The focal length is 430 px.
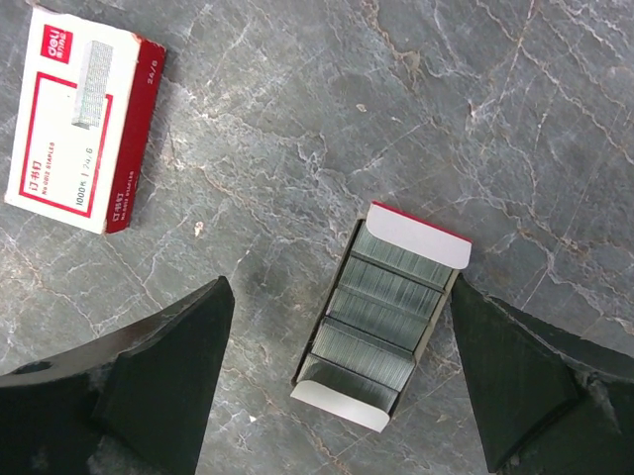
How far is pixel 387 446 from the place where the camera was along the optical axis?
0.555 ft

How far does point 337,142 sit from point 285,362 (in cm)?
8.6

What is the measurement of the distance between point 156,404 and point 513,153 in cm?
12.9

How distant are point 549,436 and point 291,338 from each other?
10.5 cm

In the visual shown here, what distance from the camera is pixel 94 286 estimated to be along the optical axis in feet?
0.573

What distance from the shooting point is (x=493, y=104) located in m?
0.140

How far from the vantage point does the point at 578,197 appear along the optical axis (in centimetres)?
14.1

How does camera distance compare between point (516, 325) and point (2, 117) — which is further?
point (2, 117)

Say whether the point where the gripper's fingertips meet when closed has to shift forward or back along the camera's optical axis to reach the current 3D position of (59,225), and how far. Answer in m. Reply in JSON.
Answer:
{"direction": "forward", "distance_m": 0.023}

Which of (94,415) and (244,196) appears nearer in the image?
(94,415)

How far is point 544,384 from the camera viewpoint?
7.7 centimetres

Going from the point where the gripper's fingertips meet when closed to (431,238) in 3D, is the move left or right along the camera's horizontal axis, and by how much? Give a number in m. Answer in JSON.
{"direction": "right", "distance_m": 0.028}

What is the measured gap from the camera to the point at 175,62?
0.504 feet

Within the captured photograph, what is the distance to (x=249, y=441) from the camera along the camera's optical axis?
0.178 m

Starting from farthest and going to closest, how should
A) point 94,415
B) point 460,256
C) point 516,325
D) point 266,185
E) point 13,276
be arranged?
point 13,276 > point 266,185 > point 460,256 > point 516,325 > point 94,415

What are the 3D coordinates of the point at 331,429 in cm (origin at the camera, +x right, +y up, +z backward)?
(0.6, -7.7, -17.1)

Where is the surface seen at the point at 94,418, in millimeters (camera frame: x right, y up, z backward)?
(-35, -29, -70)

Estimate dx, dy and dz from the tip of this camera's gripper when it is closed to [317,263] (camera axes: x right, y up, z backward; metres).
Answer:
(-0.008, 0.008, -0.010)

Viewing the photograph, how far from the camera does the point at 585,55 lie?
0.437 ft

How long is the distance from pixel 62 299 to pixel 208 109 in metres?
0.098

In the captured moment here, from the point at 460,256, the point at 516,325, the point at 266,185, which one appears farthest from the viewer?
the point at 266,185

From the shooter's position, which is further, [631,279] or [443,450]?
[443,450]

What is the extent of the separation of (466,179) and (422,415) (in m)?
0.092

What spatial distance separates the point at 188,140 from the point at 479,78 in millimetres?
104

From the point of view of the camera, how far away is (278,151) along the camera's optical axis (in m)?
0.154

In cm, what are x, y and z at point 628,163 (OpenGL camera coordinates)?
(10.5, 2.5, -13.7)

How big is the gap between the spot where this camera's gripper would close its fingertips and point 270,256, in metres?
0.030
